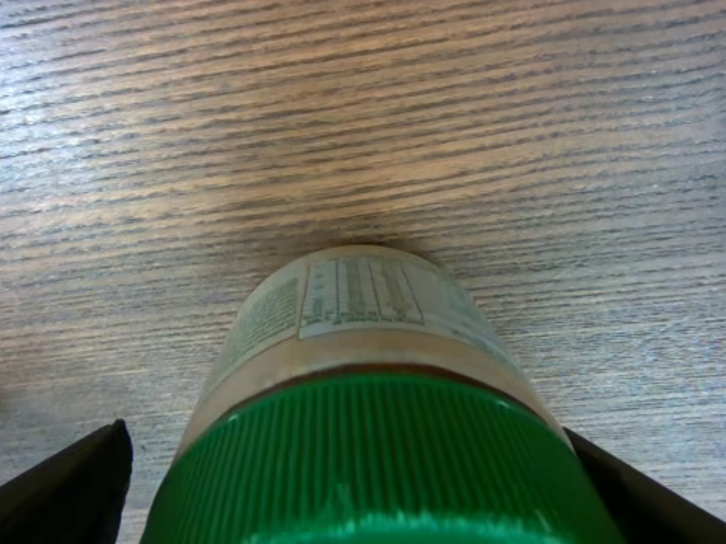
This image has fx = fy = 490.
Say the depth of the surface at (x=186, y=384). Tell me briefly.
It's about 13.3 cm away.
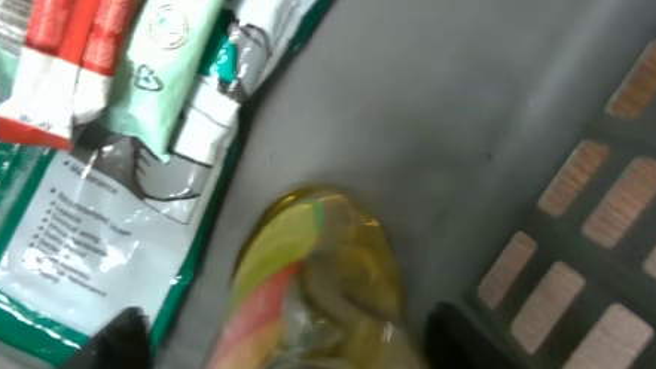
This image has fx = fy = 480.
Say the depth of the surface at (x=435, y=37). Tell me briefly.
It's about 16.8 cm away.
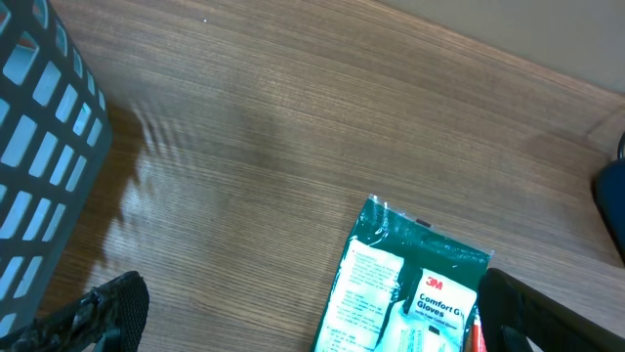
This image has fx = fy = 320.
Say the depth of the surface at (x=197, y=181). Tell me briefly.
It's about 29.6 cm away.
